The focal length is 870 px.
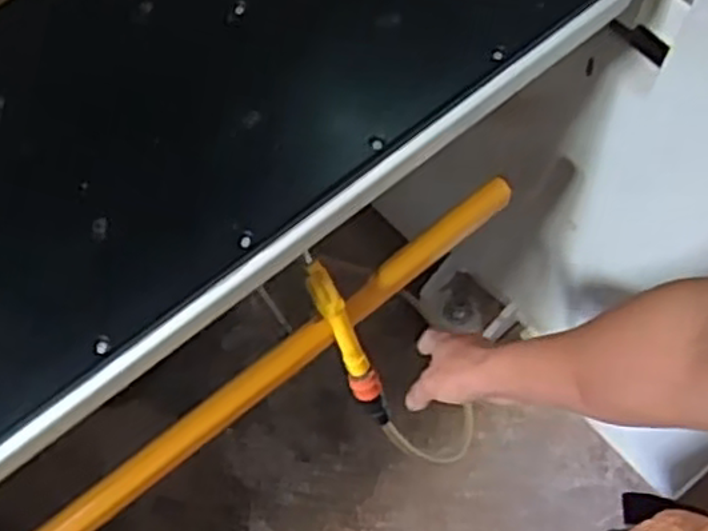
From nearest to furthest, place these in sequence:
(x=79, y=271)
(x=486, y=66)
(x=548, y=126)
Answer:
(x=79, y=271) < (x=486, y=66) < (x=548, y=126)

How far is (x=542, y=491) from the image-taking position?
59.47 inches

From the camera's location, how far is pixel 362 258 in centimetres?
141.0

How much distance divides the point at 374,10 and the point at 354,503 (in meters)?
1.010

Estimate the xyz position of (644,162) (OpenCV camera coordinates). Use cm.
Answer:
(31.2, -10.9, 95.0)

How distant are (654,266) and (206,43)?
585 millimetres

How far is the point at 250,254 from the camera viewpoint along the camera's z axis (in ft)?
2.070

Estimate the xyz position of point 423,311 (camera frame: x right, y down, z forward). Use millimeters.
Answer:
(127, 85, 1596)

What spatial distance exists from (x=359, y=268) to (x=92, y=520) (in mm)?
725

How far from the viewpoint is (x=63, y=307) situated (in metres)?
0.619

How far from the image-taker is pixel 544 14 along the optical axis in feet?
2.350

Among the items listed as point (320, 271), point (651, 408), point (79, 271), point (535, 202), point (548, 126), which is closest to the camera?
point (651, 408)

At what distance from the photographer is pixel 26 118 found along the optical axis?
68.3cm

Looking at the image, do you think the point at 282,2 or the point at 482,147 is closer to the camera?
the point at 282,2

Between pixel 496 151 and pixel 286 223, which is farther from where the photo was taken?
pixel 496 151

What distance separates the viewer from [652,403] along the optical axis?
0.574 meters

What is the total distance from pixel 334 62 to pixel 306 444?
100.1 centimetres

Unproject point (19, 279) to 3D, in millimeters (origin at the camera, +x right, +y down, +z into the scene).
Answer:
(-242, 11, 629)

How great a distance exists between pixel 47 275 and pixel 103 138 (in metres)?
0.117

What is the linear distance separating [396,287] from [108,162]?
0.315 m

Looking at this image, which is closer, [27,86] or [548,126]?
[27,86]

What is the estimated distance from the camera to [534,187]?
1.130 m

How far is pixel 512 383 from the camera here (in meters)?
0.704
